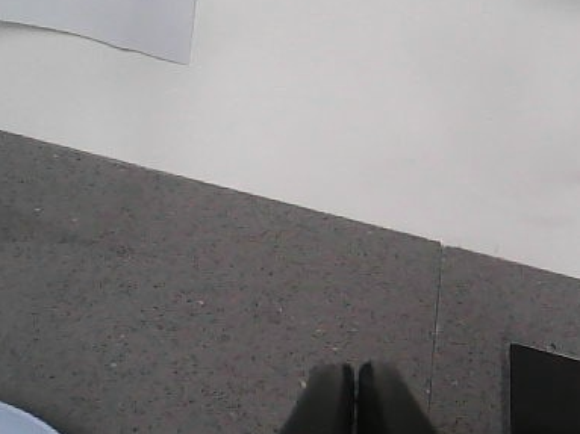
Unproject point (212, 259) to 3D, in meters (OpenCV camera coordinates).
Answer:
(-0.060, 0.034, 0.601)

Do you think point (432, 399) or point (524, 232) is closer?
point (432, 399)

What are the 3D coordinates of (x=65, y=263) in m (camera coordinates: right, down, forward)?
(-0.165, 0.035, 0.577)

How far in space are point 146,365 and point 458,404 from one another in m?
0.219

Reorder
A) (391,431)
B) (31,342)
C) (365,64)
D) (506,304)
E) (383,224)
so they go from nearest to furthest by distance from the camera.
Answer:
(391,431), (31,342), (365,64), (506,304), (383,224)

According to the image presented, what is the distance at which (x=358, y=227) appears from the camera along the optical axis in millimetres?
657

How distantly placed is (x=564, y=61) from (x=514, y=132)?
0.068 metres

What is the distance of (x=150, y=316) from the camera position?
0.549 m

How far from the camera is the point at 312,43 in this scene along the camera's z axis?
22.42 inches

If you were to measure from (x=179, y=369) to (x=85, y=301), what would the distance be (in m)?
0.089

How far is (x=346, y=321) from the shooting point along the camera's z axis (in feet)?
1.876

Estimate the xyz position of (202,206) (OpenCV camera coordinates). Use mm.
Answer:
(-74, -9, 648)

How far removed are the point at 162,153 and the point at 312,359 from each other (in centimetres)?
23.8

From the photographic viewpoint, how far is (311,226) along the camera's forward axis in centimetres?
65.0

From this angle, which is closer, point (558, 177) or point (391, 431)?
point (391, 431)

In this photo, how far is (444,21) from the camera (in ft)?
1.759

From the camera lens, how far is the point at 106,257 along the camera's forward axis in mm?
587

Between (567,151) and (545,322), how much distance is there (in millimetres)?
141

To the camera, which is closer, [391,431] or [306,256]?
[391,431]

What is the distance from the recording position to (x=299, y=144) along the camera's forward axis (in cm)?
63.0

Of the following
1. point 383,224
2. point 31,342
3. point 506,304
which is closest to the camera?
point 31,342

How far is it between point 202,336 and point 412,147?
0.224 m

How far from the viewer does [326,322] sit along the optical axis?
56.7 centimetres
